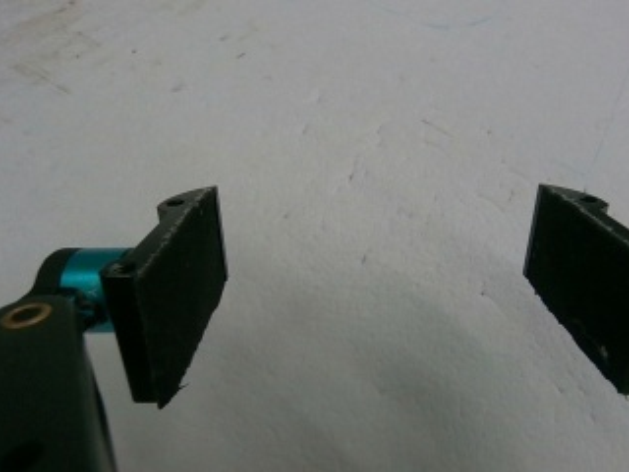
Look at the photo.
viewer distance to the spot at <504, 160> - 16 centimetres
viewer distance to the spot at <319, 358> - 11 centimetres
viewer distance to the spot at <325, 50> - 19 centimetres
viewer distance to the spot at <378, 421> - 10 centimetres
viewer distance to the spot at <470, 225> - 14 centimetres
